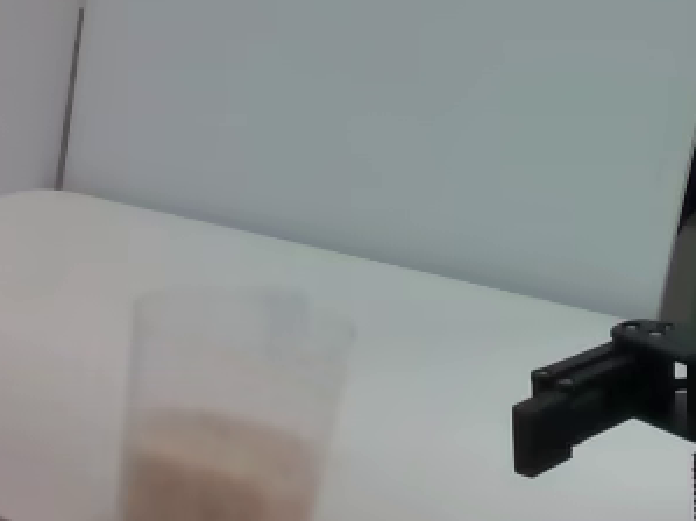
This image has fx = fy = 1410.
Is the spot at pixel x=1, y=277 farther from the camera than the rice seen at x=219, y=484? Yep
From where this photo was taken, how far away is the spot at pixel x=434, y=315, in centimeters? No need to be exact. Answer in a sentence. From where the picture was taken, the spot at pixel x=434, y=315 is about 77 centimeters away.
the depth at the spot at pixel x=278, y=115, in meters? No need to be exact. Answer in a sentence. The spot at pixel x=278, y=115 has a depth from the camera of 0.88 meters.
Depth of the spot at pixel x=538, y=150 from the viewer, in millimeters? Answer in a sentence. Relative to the camera, the spot at pixel x=538, y=150 sits at a depth of 826 millimeters.
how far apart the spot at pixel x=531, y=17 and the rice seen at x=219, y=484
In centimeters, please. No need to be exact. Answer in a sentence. The straight-line distance between the spot at pixel x=531, y=17 and the rice seen at x=219, y=484 is 45 centimeters.
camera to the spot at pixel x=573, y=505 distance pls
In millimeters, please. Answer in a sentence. The camera is separated from the spot at pixel x=573, y=505 by 543 millimeters.
